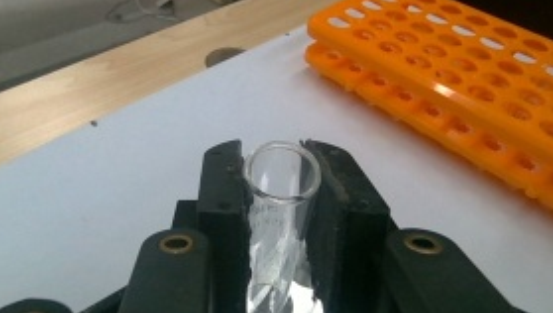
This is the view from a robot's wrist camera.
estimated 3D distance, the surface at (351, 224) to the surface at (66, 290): 17.9 cm
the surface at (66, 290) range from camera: 20.4 cm
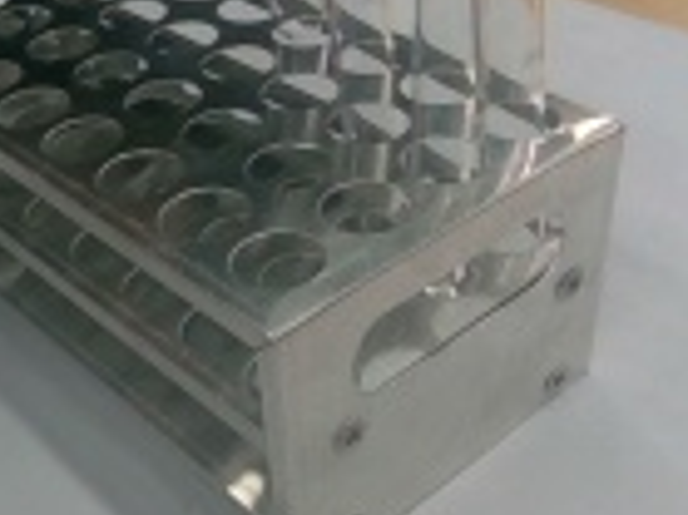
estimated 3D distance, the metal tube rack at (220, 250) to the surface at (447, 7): 7.9 cm
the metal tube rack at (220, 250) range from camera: 21.1 cm
